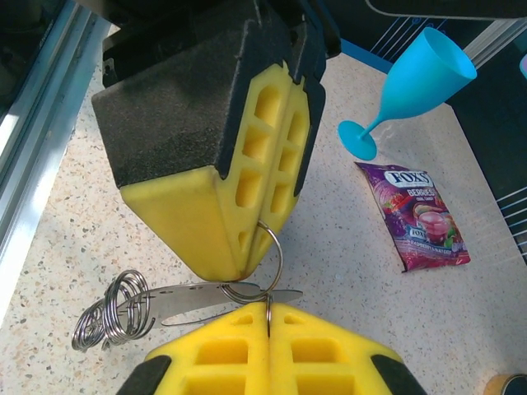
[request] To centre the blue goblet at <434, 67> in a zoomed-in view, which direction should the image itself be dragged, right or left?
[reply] left
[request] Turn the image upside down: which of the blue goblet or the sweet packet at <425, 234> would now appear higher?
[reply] the sweet packet
